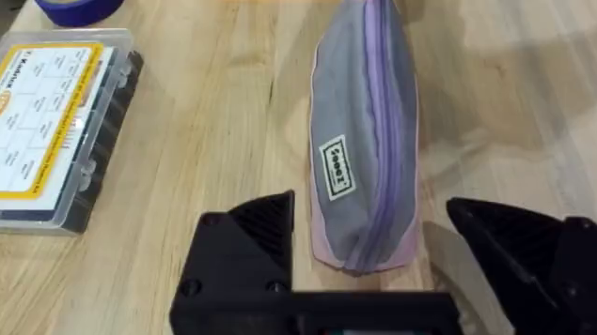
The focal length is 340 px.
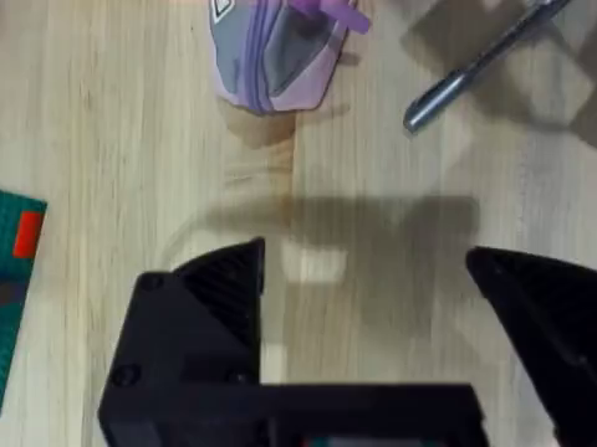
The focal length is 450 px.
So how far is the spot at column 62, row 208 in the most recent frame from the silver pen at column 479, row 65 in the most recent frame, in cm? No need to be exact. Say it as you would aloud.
twenty-nine centimetres
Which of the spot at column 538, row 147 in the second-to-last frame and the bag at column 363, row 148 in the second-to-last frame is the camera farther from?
the spot at column 538, row 147 in the second-to-last frame
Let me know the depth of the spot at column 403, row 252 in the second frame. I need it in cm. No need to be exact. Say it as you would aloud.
twenty-nine centimetres
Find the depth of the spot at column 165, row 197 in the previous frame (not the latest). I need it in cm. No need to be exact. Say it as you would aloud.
twenty-nine centimetres
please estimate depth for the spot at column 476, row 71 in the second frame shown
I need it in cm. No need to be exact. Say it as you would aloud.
twenty-eight centimetres
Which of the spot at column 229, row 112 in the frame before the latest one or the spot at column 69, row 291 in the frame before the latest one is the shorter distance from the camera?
the spot at column 69, row 291 in the frame before the latest one
